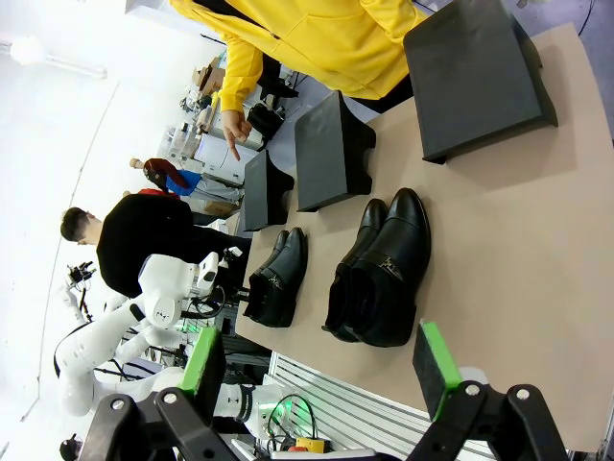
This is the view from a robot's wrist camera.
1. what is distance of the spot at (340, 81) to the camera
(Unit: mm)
Approx. 875 mm.
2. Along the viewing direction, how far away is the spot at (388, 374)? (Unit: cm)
Approx. 54.1 cm.
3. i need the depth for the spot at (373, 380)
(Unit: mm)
Approx. 566 mm.
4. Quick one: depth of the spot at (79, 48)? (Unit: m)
Approx. 3.743 m.
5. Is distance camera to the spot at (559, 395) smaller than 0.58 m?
Yep.
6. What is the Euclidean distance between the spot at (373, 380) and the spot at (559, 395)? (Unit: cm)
Approx. 33.3 cm.
